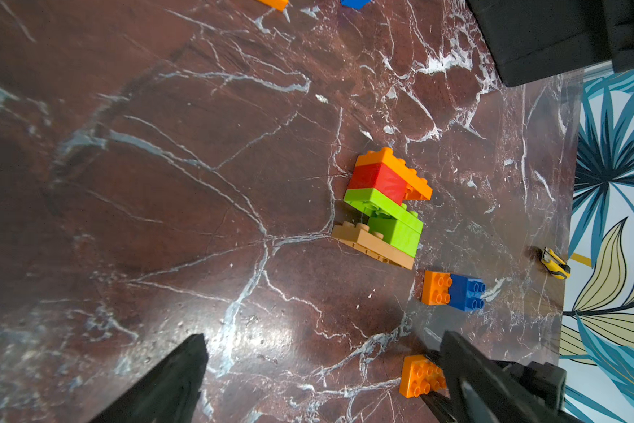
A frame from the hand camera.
Which way, left or right, is the wrong direction to pan the camera to centre the small blue lego brick seen at (466, 289)?

left

Would the orange brick seen at (423, 376) get closer to the centre if the camera's view shifted left?

no

